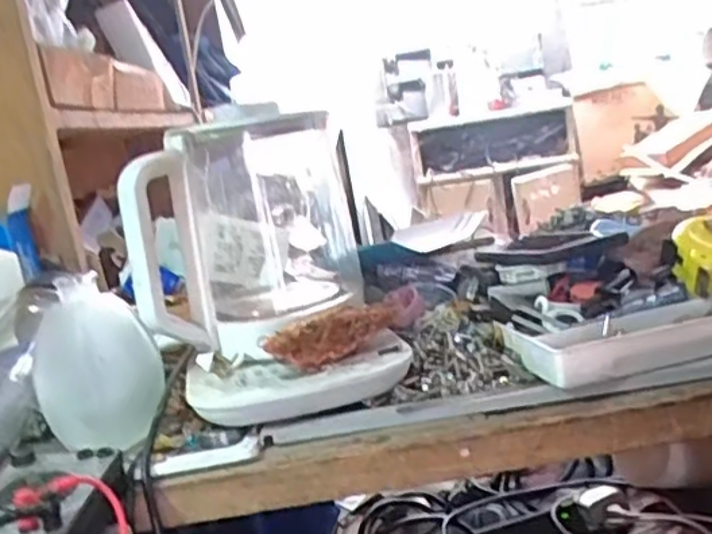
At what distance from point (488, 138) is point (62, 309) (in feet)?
7.22

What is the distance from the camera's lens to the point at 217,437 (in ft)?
1.73

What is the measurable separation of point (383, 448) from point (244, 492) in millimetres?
97

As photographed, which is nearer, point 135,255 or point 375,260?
point 135,255

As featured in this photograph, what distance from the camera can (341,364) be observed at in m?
0.56

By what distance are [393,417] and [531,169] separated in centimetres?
227.0

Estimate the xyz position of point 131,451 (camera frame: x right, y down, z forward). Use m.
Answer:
(-0.159, 0.130, 0.540)

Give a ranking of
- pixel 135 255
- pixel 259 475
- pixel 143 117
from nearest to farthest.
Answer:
pixel 259 475 → pixel 135 255 → pixel 143 117

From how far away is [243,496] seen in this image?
507mm

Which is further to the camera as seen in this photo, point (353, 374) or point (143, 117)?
point (143, 117)

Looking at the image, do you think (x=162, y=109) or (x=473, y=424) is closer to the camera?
(x=473, y=424)

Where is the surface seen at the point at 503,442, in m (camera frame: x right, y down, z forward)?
(0.096, 0.115, 0.497)

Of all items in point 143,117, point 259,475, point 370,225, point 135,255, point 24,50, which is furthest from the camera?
point 370,225

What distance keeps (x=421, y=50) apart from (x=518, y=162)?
53.4 cm

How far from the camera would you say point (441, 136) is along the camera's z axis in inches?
100.93

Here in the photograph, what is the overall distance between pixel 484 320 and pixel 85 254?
63.8 centimetres

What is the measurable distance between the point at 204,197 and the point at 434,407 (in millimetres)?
326

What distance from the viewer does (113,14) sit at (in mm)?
1454

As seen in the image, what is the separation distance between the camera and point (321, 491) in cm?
50.0

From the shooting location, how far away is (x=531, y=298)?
23.90 inches

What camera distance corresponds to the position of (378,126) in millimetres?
2594

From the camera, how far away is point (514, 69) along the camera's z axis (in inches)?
97.90

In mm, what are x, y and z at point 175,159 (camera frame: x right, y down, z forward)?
(-135, -80, 570)
